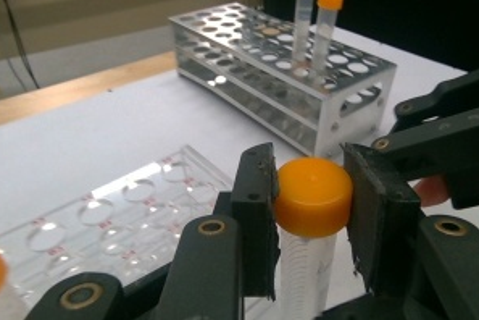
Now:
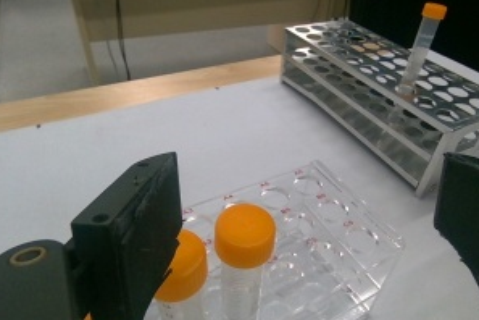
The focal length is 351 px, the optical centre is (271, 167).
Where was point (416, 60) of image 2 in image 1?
[301, 34]
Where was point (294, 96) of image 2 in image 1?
[192, 87]
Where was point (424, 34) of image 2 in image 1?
[303, 7]
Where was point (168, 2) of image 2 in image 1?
[70, 10]
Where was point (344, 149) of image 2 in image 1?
[243, 132]
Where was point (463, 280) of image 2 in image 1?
hidden
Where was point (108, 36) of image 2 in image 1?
[8, 54]
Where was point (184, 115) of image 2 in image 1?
[72, 123]
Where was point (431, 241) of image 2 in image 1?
hidden
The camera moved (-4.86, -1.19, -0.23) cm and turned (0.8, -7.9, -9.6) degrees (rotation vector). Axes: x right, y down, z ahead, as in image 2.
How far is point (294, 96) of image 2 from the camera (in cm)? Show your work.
In image 1: (192, 87)
Lens distortion: small
Without the rotation = (192, 87) rotated by (-0.8, 7.9, 9.6) degrees = (255, 86)
Shift in x = 255 - 294 = -39 px
Pixels from centre = 255 - 271 = -16 px
Depth = (focal length × move right - pixels from centre × move ahead) / shift = (351 × (-4.86) - (-16) × (-0.23)) / (-39) = (-1705.86 - 3.68) / (-39) = -1709.54 / (-39) = 43.8 cm
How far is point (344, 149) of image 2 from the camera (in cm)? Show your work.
In image 1: (243, 132)
Lens distortion: small
Without the rotation = (243, 132) rotated by (-0.8, 7.9, 9.6) degrees = (297, 137)
Shift in x = 297 - 344 = -47 px
Pixels from centre = 297 - 271 = 26 px
Depth = (focal length × move right - pixels from centre × move ahead) / shift = (351 × (-4.86) - 26 × (-0.23)) / (-47) = (-1705.86 - (-5.98)) / (-47) = -1699.88 / (-47) = 36.2 cm
